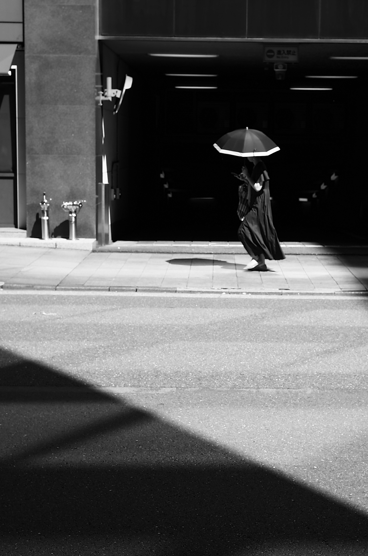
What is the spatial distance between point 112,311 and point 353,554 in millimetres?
7664

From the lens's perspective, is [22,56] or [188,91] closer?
[22,56]

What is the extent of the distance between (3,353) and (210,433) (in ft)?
10.6

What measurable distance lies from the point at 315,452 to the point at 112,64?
48.9 ft

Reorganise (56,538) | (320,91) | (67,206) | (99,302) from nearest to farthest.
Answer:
1. (56,538)
2. (99,302)
3. (67,206)
4. (320,91)

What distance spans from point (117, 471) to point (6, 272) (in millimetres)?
9531

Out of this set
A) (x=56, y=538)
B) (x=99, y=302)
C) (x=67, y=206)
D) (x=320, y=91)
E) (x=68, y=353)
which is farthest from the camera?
(x=320, y=91)

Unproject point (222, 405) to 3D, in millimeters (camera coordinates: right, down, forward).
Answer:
(290, 964, 8062)

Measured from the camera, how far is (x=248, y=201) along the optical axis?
52.0ft

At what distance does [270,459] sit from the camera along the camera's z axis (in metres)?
6.72

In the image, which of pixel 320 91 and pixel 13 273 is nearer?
pixel 13 273

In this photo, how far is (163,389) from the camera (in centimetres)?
858

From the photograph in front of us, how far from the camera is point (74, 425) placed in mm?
7485

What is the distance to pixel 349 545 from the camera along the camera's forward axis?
5.25 metres

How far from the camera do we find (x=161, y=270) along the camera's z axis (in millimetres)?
16113

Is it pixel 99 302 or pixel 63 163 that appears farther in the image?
pixel 63 163

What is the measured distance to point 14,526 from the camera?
5.51m

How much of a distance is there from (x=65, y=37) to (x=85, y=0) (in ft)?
2.39

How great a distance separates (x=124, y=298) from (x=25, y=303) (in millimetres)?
1296

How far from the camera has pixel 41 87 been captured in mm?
19060

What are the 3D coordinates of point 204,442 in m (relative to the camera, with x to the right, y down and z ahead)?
(0.14, 1.09, 7.09)

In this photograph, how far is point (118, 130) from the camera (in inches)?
884

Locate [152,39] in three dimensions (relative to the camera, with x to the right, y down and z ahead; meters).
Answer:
(-0.56, -4.24, 19.05)
